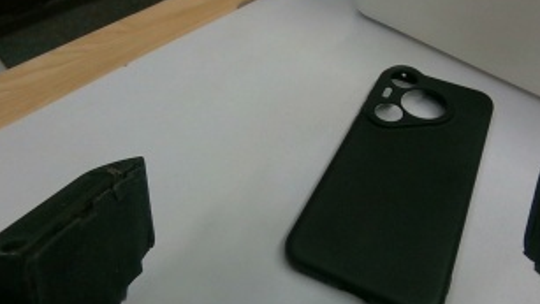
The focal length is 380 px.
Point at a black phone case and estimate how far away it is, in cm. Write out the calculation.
Position in the image: (373, 238)
Opposite edges: (335, 155), (465, 217)
Apparent size = sqrt((465 - 335)**2 + (217 - 155)**2) = 144 px
Actual size ~ 7.5 cm
Distance from the camera = focal length * actual size / apparent size = 380 * 7.5 / 144 = 19.8 cm
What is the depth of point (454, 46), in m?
0.280
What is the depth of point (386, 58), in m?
0.292
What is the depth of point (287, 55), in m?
0.294
